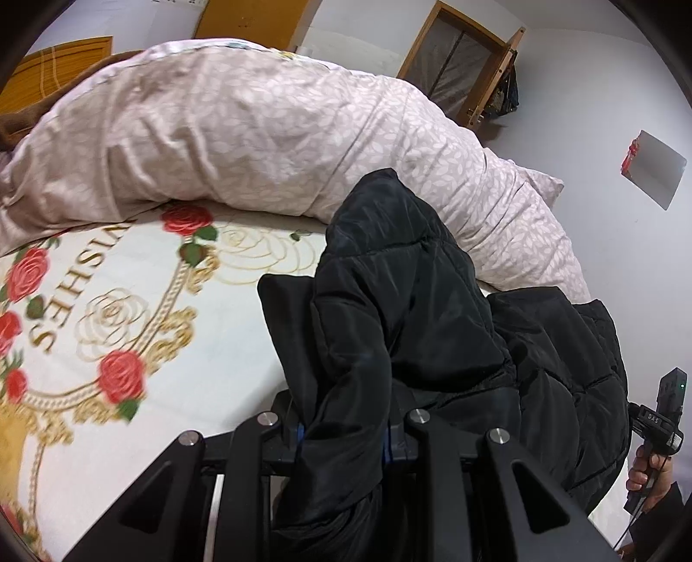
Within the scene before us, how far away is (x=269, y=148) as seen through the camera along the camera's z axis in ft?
1.119

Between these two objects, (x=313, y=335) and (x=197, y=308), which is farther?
(x=197, y=308)

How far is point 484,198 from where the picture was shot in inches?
18.55

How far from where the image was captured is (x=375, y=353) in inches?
3.47

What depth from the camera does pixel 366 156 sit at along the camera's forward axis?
0.408m

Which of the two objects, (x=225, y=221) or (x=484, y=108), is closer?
(x=225, y=221)

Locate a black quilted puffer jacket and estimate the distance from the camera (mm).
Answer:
[402, 303], 101 mm

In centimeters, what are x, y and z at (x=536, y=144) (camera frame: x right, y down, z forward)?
(149.8, -118.6, 139.2)

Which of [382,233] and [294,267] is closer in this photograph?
[382,233]

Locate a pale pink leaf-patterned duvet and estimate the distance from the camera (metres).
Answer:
(260, 129), 0.320 metres

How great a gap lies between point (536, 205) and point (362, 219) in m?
0.664

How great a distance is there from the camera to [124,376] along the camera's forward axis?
198mm

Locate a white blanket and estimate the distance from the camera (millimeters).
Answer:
(130, 303), 250 millimeters

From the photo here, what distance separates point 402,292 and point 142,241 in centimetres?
39.8

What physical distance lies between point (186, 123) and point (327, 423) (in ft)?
1.332

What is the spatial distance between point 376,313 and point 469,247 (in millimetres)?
496

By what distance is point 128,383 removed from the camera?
0.644ft

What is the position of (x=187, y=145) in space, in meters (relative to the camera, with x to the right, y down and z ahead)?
(-0.219, -0.216, 0.286)

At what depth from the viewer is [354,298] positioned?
95 millimetres

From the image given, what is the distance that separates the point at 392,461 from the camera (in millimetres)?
70
